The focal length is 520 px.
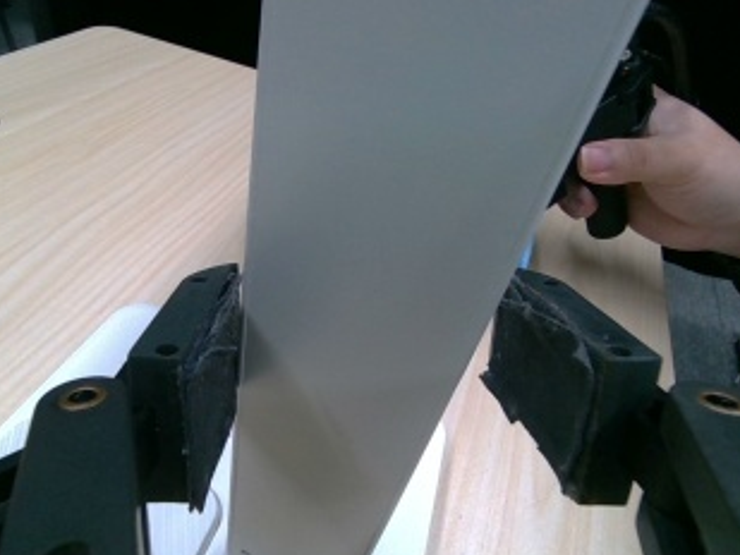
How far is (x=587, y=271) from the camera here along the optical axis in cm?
38.0

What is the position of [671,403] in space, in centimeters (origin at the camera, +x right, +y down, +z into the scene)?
(3.8, 1.6, 6.9)

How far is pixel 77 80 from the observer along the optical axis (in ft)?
1.480

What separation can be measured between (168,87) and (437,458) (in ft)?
1.356

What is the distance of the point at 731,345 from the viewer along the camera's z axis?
4.619ft

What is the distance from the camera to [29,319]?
250 mm

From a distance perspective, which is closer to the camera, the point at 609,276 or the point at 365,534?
the point at 365,534

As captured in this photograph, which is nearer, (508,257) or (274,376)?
(508,257)

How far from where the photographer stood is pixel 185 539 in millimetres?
181

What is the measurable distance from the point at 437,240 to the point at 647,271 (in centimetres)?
37.4

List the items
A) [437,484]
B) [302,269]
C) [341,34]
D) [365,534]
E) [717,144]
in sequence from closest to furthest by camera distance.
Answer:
1. [341,34]
2. [302,269]
3. [365,534]
4. [437,484]
5. [717,144]

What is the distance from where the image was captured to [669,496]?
0.068 m

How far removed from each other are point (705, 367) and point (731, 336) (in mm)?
179

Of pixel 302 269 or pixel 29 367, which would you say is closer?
pixel 302 269

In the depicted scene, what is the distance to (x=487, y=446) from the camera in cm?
25.1

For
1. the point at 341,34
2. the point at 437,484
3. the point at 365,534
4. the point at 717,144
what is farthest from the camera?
the point at 717,144

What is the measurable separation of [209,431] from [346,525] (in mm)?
69

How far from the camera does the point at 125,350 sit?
247 mm

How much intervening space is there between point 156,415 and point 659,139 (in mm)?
282

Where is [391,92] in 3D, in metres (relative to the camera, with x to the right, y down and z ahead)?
(0.003, -0.023, 0.065)

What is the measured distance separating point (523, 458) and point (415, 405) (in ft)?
0.589

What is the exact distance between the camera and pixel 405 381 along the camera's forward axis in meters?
0.092

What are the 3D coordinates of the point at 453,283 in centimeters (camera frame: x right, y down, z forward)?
(1.2, 0.1, 7.9)
